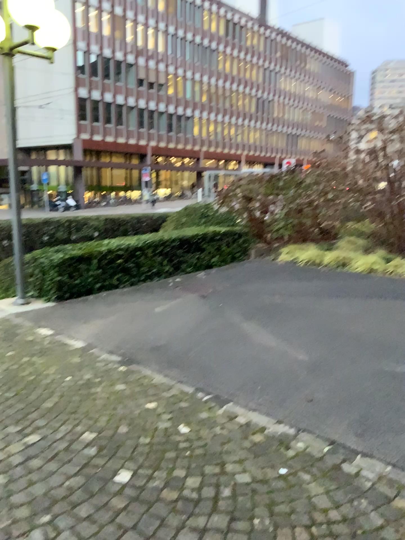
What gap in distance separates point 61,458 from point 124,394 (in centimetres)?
82

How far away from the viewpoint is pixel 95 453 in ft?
8.52

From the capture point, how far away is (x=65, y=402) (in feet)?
10.6

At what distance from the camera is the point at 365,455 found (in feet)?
8.52

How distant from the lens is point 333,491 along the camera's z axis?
228cm

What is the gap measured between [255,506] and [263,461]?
14.8 inches

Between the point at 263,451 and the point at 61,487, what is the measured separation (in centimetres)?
113

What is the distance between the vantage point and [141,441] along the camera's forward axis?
2.72 metres

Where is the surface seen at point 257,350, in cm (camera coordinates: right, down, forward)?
(53, 82, 427)

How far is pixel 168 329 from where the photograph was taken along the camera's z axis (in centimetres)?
486

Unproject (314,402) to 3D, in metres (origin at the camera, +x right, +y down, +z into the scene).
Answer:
(0.81, 1.00, 3.23)

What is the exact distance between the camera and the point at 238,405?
3.19m

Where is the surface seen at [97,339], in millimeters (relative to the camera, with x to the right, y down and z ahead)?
(-1053, 760, 4512)

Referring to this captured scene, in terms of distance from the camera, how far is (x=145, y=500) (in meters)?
2.21

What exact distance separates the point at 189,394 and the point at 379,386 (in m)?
1.48

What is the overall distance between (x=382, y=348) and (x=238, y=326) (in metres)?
1.47

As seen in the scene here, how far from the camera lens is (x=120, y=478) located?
2365 mm
